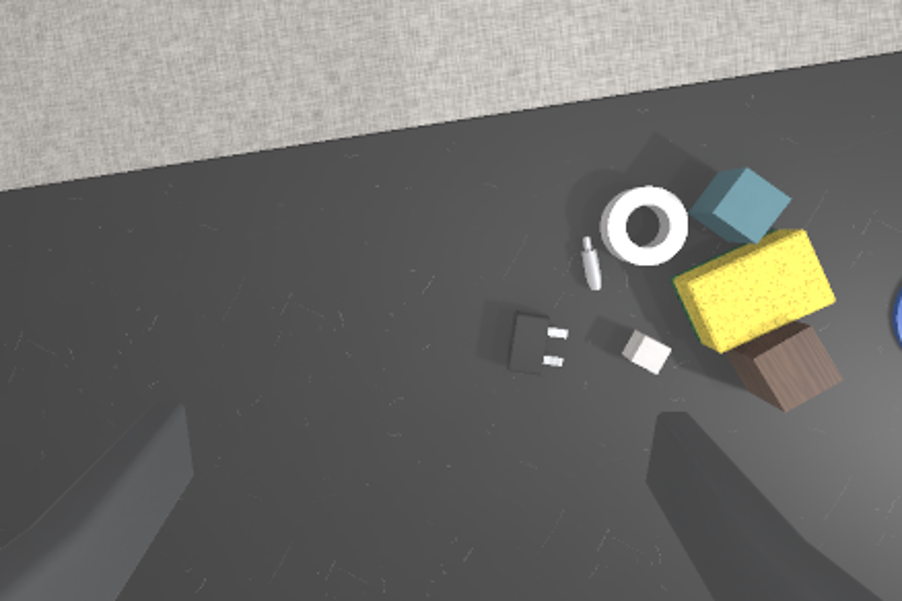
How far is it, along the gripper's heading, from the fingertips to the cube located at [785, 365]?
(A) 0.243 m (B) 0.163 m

(A) 0.243 m

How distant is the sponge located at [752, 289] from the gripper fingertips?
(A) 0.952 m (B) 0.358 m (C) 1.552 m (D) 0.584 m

(B) 0.358 m

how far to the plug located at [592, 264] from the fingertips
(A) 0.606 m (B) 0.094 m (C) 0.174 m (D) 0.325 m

(D) 0.325 m

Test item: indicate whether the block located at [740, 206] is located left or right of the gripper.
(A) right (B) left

(A) right

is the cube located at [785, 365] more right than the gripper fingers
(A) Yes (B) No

(A) Yes

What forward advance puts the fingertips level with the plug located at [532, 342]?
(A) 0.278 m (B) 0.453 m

(A) 0.278 m

